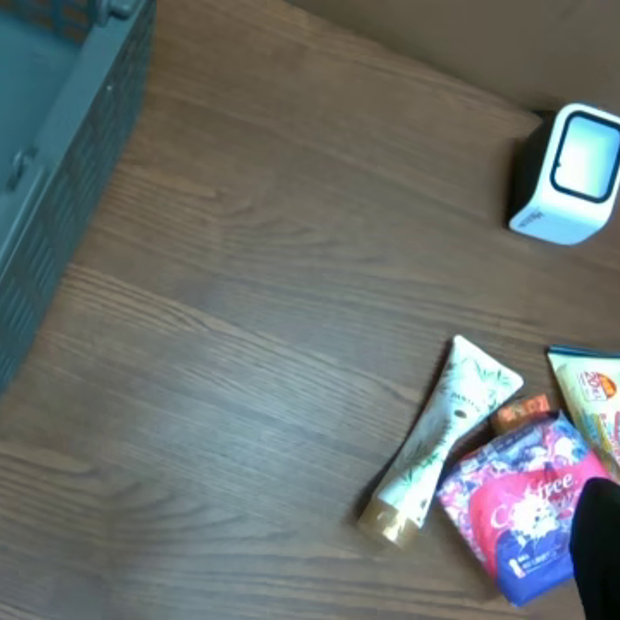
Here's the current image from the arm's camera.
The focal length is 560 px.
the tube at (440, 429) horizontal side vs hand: Right
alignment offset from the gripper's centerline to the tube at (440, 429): Right 15.5 centimetres, down 24.8 centimetres
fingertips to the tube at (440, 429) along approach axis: 33.8 centimetres
